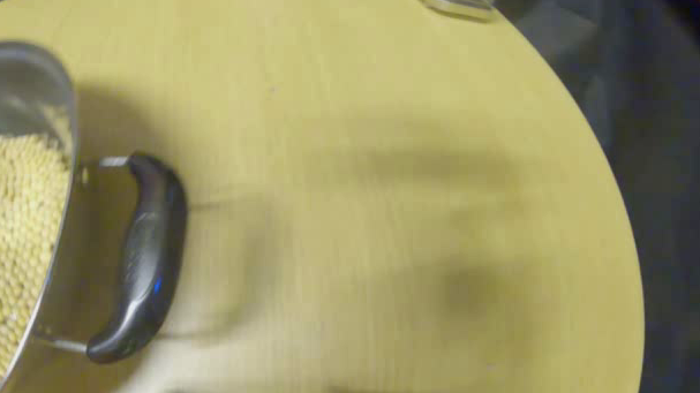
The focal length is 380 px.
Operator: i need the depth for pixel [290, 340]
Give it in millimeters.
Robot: Somewhere near 153 millimeters.
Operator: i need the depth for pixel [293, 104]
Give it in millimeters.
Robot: Somewhere near 219 millimeters.
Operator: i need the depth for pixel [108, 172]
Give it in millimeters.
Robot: Somewhere near 177 millimeters.
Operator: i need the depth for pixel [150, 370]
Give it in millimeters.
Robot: Somewhere near 133 millimeters.
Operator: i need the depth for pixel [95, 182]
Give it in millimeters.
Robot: Somewhere near 173 millimeters.
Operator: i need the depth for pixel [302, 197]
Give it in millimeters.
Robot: Somewhere near 189 millimeters.
